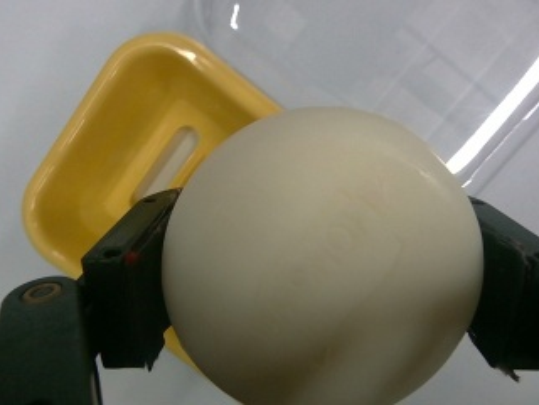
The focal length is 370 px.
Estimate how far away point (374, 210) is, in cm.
6.7
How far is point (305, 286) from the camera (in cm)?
6.9
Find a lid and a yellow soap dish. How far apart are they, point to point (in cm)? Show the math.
Lid: at (438, 76), depth ≈ 14.8 cm
Yellow soap dish: at (127, 144), depth ≈ 14.4 cm
Gap across the image ≈ 12.8 cm
Depth gap = 14.8 - 14.4 = 0.4 cm
Total distance = √(gap across the image² + depth gap²) = √(12.8² + 0.4²) = 12.8 cm
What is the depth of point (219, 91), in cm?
12.1
